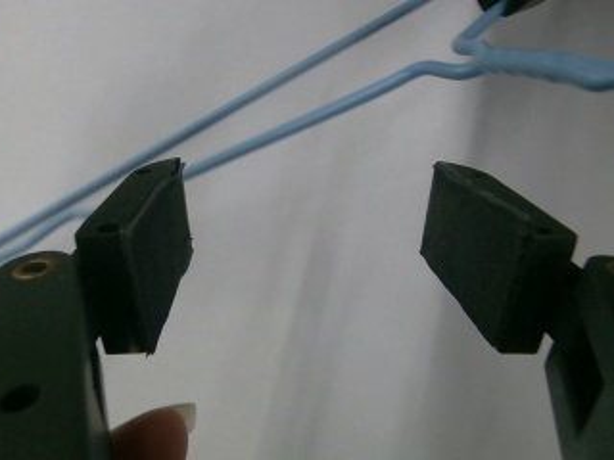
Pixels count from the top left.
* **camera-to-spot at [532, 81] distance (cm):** 19.6
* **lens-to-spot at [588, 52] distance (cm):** 19.7
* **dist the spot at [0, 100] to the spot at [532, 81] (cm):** 27.4
